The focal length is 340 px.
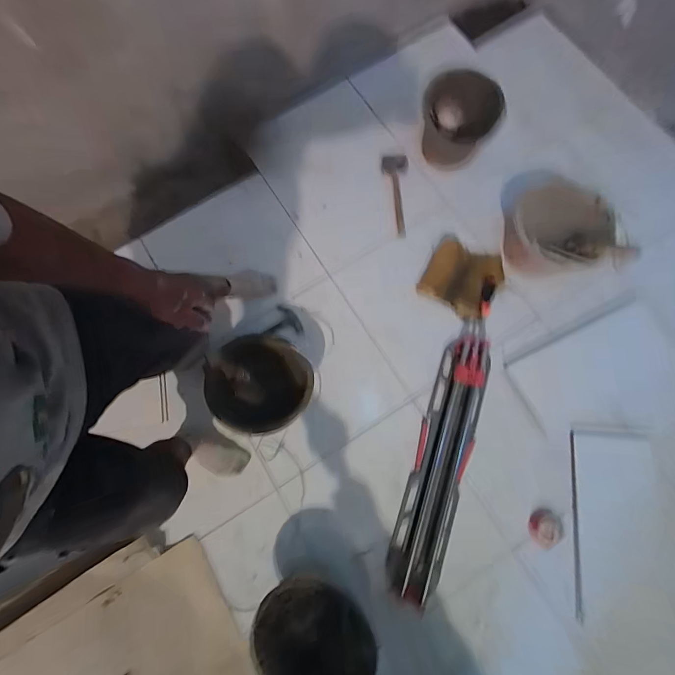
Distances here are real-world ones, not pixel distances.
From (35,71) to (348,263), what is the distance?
97.6 centimetres

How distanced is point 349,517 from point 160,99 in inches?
57.68

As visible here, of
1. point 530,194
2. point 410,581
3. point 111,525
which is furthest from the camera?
point 530,194

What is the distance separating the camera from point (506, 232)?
1.196 metres

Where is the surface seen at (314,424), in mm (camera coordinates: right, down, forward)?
(-76, 283, 1114)

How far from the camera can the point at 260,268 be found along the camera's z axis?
1233 millimetres

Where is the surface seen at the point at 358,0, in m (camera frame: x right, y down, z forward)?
(0.096, -1.523, 1.549)

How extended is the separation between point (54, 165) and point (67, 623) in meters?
1.251

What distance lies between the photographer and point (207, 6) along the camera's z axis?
1.033m

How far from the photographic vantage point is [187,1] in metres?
1.008

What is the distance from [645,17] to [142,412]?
99.21 inches

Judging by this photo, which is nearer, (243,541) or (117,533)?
(117,533)

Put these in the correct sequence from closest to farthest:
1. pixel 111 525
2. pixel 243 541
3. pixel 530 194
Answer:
1. pixel 111 525
2. pixel 243 541
3. pixel 530 194

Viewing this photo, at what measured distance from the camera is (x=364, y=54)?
142.2 cm

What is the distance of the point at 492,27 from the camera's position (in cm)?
142.8

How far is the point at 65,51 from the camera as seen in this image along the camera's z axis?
87.2 centimetres

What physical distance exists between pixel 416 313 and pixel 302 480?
0.658m

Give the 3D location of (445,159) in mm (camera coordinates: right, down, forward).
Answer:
(384, -633, 1216)

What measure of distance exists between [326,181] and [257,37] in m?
0.480

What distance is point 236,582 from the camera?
1008 mm

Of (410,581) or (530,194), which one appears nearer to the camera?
(410,581)

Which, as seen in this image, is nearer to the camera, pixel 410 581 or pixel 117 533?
pixel 117 533

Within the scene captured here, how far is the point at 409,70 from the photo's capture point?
1.407 metres
